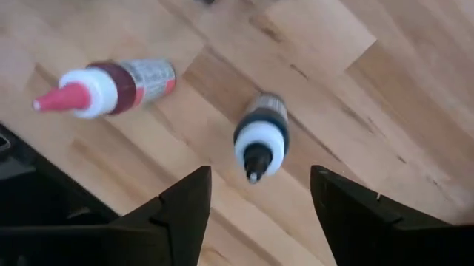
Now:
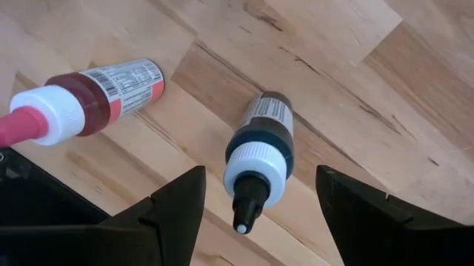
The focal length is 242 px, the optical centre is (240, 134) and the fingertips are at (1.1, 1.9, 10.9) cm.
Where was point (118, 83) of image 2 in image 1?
[143, 74]
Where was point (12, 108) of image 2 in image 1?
[62, 83]
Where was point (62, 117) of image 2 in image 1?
[103, 93]
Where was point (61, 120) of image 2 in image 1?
[103, 96]
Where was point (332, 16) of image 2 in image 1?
[321, 33]
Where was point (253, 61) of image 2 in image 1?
[254, 66]
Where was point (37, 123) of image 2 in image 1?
[83, 96]
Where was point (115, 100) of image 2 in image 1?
[140, 88]
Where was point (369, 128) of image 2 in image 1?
[349, 129]
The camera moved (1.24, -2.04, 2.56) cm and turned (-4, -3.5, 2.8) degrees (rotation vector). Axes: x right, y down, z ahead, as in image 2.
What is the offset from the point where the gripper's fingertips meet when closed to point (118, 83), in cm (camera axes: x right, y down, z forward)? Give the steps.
Same point in image 1: (143, 74)
Lens distortion: small
Without the rotation = (143, 74) rotated by (4, 3.5, -2.8) degrees = (155, 62)
Parallax in x = 155 − 118 = 37 px
Pixels from centre = 155 − 240 = -85 px
Depth = (focal length × move right − pixels from centre × move ahead) / parallax = (242 × 1.24 − (-85) × 2.56) / 37 = (300.08 − (-217.6)) / 37 = 517.68 / 37 = 14.0 cm
Right of the camera ≈ -7.2 cm
Down from the camera ≈ -3.0 cm
From the fingertips = (right, down, depth) − fingertips = (-7.2, -3.0, 14.0) − (1.1, 1.9, 10.9) = (-8.3, -4.9, 3.1) cm
Would closing now pinch that exact spot? no
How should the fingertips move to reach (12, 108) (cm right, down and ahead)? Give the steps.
Same point in image 1: (62, 83)
Lens distortion: small
Without the rotation = (62, 83) rotated by (4, 3.5, -2.8) degrees = (79, 76)
Parallax in x = 79 − 12 = 67 px
Pixels from centre = 79 − 240 = -161 px
Depth = (focal length × move right − pixels from centre × move ahead) / parallax = (242 × 1.24 − (-161) × 2.56) / 67 = (300.08 − (-412.16)) / 67 = 712.24 / 67 = 10.6 cm
Right of the camera ≈ -10.2 cm
Down from the camera ≈ -1.2 cm
From the fingertips = (right, down, depth) − fingertips = (-10.2, -1.2, 10.6) − (1.1, 1.9, 10.9) = (-11.3, -3.1, -0.3) cm
Would closing now pinch that exact spot? no
